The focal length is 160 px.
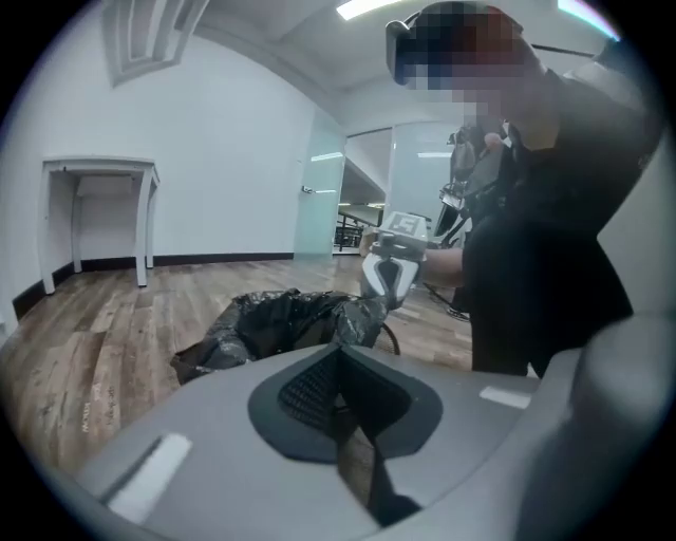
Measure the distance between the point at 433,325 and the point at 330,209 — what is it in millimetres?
2378

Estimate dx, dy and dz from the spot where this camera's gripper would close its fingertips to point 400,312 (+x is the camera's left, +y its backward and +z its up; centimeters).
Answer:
(-40.4, -84.9, -22.7)

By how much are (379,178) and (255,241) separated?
7.644 feet

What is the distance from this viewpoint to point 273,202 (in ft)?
6.027

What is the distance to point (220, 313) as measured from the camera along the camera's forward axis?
0.631 m

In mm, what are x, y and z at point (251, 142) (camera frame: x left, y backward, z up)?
(954, -1398, 1432)

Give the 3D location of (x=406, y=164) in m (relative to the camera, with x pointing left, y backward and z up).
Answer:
(-1.022, -1.987, 1.530)

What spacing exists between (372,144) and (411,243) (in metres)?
2.990

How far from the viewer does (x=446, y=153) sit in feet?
5.404

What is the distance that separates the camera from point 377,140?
7.368 ft

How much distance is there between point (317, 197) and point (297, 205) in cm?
41.5

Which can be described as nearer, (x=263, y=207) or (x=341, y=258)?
(x=263, y=207)

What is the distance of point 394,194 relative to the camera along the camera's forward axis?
2179 mm

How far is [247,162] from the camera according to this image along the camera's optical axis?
4.746ft

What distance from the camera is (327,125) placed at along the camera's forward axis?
2107 millimetres

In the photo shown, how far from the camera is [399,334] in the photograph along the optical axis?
0.697 meters

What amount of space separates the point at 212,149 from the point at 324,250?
2.131 metres

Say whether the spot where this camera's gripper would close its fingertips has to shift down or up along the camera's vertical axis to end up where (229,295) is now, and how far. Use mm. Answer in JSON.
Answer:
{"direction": "down", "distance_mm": 106}

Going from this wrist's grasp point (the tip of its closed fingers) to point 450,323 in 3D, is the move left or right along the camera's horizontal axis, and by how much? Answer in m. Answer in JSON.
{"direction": "right", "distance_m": 0.697}

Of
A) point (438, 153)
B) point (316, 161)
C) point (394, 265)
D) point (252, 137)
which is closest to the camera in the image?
point (394, 265)

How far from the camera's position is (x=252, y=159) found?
1.479m

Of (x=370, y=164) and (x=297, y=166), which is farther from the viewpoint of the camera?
(x=370, y=164)

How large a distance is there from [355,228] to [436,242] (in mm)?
2037

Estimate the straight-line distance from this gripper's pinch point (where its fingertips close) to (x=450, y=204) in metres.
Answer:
1.097

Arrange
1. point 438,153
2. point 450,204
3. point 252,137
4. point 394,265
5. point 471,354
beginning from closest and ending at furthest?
point 394,265 < point 471,354 < point 450,204 < point 252,137 < point 438,153

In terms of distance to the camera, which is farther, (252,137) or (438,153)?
(438,153)

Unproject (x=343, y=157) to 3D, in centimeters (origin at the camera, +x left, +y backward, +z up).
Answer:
(-13.6, -257.5, 202.4)
